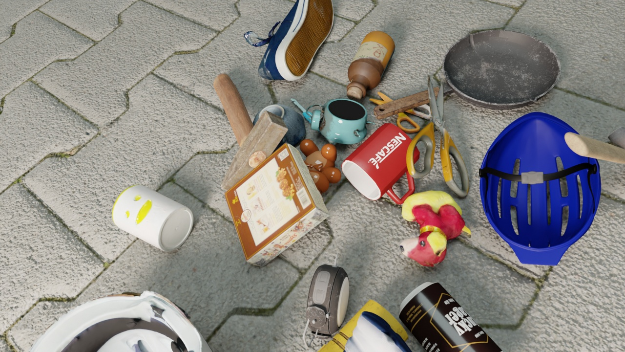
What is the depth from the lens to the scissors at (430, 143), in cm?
73.9
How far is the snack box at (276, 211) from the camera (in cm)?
71.6
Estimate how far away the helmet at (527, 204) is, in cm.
59.4
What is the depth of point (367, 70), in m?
0.84
